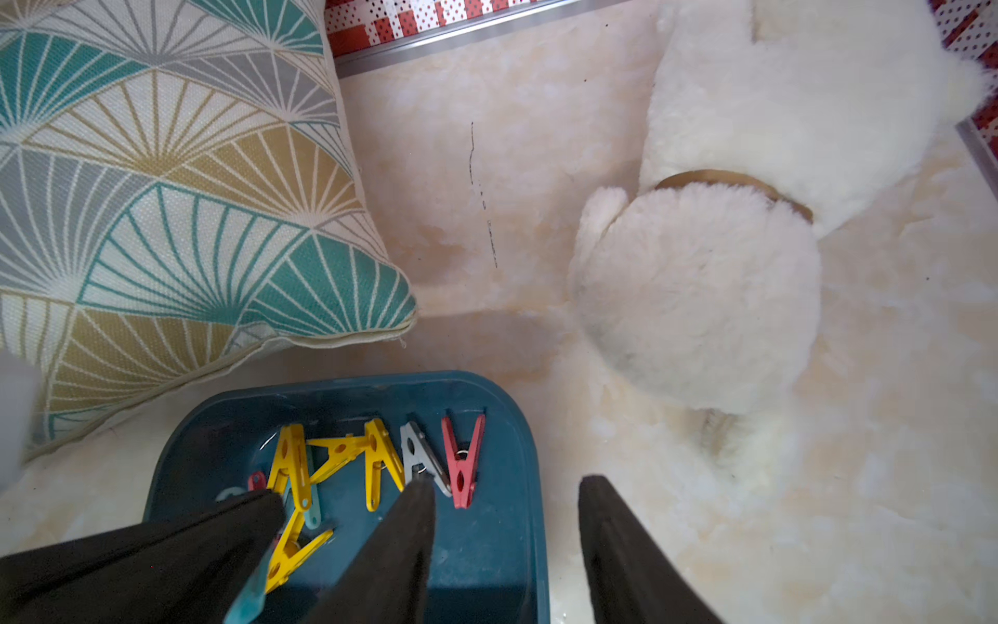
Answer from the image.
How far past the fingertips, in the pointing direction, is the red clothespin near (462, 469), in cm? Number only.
10.6
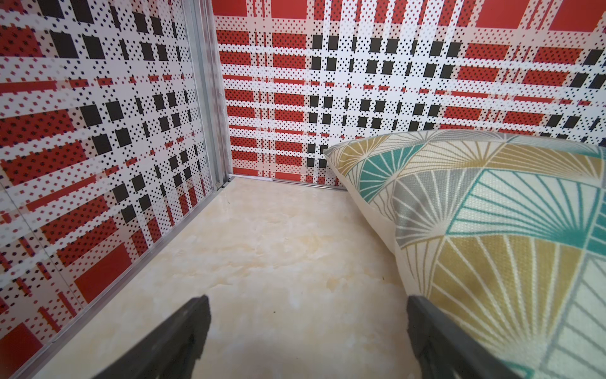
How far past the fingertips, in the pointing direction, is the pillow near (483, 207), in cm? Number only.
7.6
